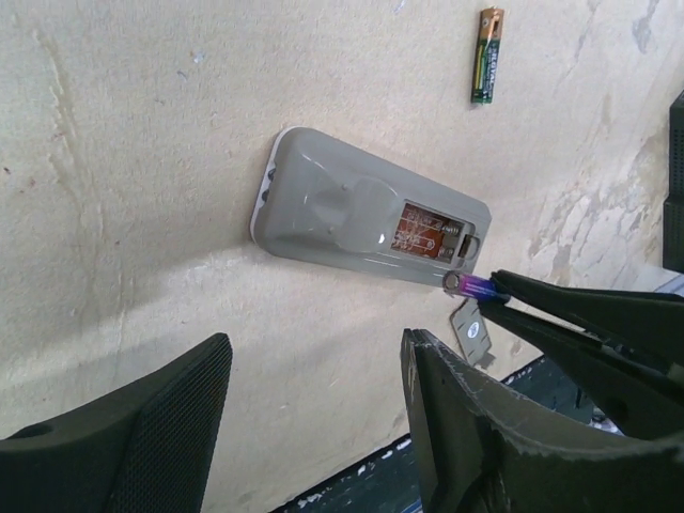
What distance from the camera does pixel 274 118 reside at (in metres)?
0.171

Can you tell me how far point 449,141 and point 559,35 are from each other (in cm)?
10.3

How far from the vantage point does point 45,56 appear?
0.125 metres

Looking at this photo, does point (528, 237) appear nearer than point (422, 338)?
No

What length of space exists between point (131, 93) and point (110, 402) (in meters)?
0.096

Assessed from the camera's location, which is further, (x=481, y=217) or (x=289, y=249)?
(x=481, y=217)

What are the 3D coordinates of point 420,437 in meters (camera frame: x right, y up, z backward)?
(0.022, -0.051, -0.129)

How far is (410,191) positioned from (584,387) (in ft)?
0.327

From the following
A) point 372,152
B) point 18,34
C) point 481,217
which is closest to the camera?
point 18,34

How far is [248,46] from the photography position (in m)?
0.158

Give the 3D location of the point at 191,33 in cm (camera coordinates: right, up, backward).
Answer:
(-4.8, 7.1, -14.6)

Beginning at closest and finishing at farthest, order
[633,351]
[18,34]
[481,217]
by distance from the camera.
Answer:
[18,34]
[633,351]
[481,217]

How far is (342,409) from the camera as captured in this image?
24.6 cm

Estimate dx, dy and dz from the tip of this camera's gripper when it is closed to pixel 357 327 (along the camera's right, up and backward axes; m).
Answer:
(0.014, -0.010, -0.085)

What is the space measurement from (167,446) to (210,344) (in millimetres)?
38

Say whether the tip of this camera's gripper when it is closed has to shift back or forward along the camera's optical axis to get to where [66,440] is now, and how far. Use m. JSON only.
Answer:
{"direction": "back", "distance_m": 0.082}

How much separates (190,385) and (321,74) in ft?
0.412

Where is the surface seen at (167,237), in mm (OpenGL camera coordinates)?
(-61, 7, -161)

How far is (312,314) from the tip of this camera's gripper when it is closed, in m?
0.064

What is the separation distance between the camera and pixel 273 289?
7.65 inches

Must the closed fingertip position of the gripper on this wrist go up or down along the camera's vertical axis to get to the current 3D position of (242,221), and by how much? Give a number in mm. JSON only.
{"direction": "up", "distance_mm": 39}

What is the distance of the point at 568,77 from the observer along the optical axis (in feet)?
0.916

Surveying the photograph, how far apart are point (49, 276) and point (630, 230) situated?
17.47 inches

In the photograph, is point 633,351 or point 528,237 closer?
point 633,351

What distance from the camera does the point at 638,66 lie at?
329mm

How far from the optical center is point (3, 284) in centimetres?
13.5

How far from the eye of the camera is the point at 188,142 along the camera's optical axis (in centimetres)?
15.5
